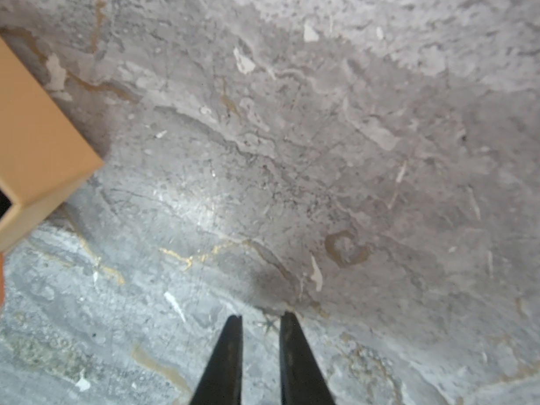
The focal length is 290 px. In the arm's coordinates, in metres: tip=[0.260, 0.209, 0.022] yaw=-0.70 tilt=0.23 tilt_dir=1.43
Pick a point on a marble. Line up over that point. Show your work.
Marble: at (361, 94)
Where the gripper would land: (270, 304)
Error right in the picture ~ 0.025 m
Error up in the picture ~ 0.070 m
Picture right, in the arm's axes = (cos(yaw), sin(yaw)) = (cos(-0.70), sin(-0.70)) = (0.765, -0.644)
Picture up, in the arm's axes = (-sin(yaw), cos(yaw)) = (0.644, 0.765)
Move = error right * picture right + error up * picture up = 0.025 * (0.765, -0.644) + 0.070 * (0.644, 0.765) = (0.064, 0.037) m
Goal = tip + move = (0.260, 0.209) + (0.064, 0.037) = (0.324, 0.246) m
Length of the move = sqrt(0.064**2 + 0.037**2) = 0.074 m
Lined up to begin with (within 0.02 m)? 0.074 >= 0.02, so no
